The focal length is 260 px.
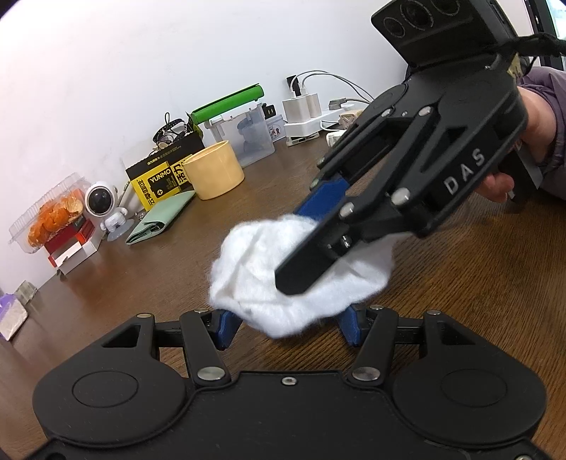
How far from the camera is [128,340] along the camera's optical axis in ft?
0.255

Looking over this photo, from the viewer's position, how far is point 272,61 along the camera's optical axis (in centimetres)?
66.2

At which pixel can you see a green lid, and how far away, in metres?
[229, 104], 0.484 metres

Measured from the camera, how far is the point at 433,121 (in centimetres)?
10.0

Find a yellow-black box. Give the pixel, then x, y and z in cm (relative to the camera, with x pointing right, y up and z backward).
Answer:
(159, 180), at (-29.9, 12.2, -55.0)

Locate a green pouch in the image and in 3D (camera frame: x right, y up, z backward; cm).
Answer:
(159, 219), at (-21.4, 2.4, -39.9)

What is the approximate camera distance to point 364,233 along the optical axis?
0.110 metres

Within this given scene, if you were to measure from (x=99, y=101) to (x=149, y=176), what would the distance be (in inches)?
10.31

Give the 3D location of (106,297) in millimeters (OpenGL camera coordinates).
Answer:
(-252, -87, -294)

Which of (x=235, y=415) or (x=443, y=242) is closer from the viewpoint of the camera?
(x=235, y=415)

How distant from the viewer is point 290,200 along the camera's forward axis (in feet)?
1.096

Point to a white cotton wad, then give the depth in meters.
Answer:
(269, 283), 0.126 meters

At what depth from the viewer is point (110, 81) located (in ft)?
1.552

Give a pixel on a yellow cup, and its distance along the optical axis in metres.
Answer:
(214, 170), 0.426 metres

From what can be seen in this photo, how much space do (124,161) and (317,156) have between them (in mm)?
480

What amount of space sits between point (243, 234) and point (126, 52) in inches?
27.26

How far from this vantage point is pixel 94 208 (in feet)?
1.525

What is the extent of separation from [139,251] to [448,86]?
44.1 centimetres

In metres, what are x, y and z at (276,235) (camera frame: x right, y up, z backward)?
(-0.007, -0.001, -0.131)

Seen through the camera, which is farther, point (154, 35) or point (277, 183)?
point (154, 35)

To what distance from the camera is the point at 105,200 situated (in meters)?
0.474

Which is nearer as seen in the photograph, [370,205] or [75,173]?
[370,205]
